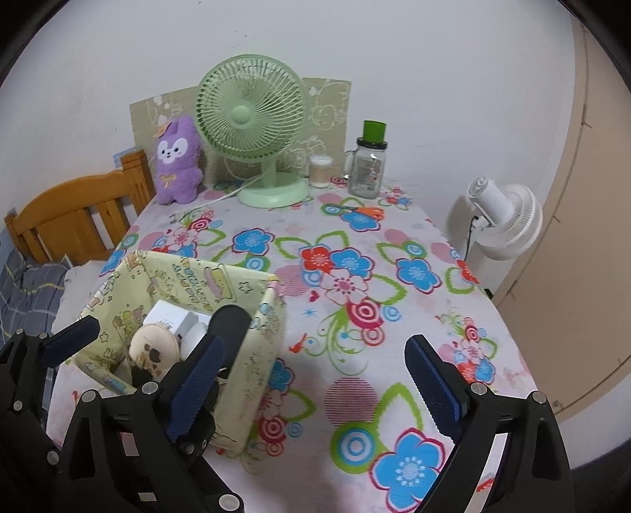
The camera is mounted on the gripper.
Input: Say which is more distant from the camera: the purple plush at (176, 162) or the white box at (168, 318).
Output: the purple plush
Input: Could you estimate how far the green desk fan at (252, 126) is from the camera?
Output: 0.353 m
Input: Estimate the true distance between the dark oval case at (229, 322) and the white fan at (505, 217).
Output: 0.802 m
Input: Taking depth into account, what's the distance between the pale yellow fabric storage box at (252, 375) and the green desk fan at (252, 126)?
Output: 0.376 m
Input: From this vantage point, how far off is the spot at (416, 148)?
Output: 0.616 m
